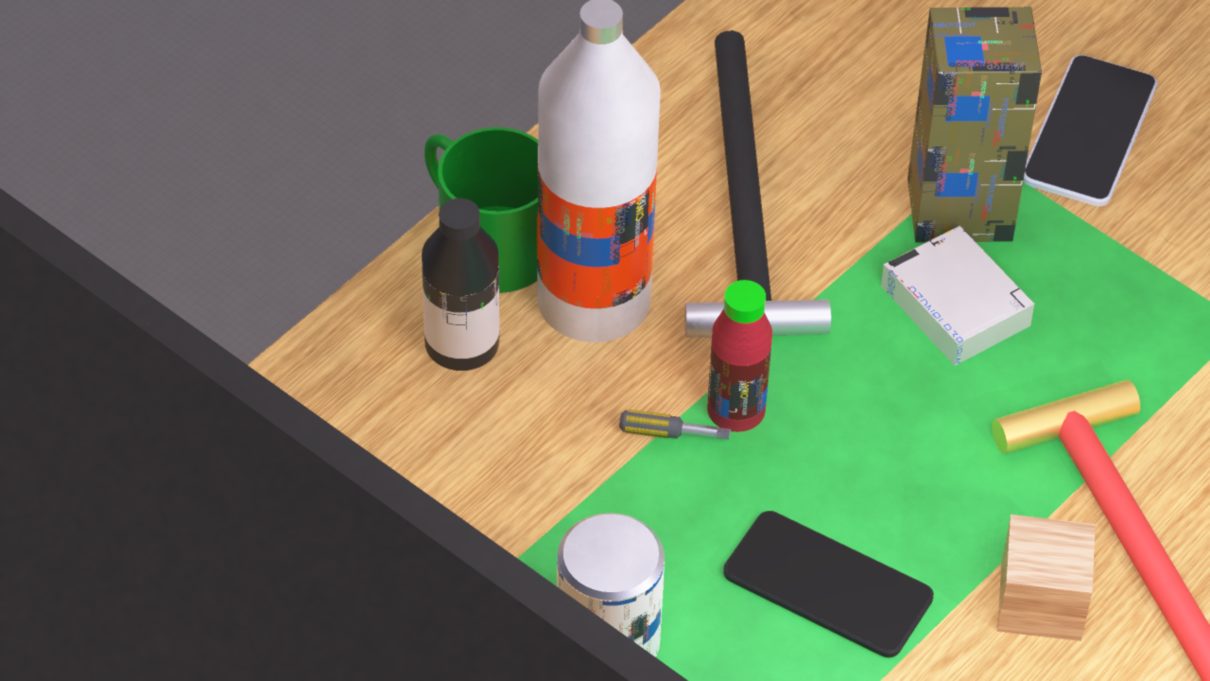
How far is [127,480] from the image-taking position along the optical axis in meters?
2.00

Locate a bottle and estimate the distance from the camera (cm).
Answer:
(740, 358), 246.1 cm

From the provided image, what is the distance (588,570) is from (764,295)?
263 mm

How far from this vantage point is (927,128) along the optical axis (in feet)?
8.42

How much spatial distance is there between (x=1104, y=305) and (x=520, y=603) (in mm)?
981

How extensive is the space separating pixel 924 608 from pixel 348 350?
19.20 inches

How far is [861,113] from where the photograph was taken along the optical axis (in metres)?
2.74

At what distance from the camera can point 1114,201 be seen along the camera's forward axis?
2.68m

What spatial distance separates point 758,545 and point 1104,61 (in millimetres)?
577

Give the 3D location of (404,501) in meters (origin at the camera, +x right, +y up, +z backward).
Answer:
(-0.107, -0.085, -1.787)

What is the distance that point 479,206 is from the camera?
265.8cm

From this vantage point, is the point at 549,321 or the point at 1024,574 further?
the point at 549,321

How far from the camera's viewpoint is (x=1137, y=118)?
8.955ft

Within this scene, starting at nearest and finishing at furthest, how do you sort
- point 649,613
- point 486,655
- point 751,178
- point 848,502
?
point 486,655, point 649,613, point 848,502, point 751,178

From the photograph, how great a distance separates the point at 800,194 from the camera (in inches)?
105.57

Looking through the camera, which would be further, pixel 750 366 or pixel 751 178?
pixel 751 178

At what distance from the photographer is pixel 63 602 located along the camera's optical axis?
2.20 m

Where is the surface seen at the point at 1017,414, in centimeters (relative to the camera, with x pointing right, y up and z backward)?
(30.8, -5.5, -251.2)
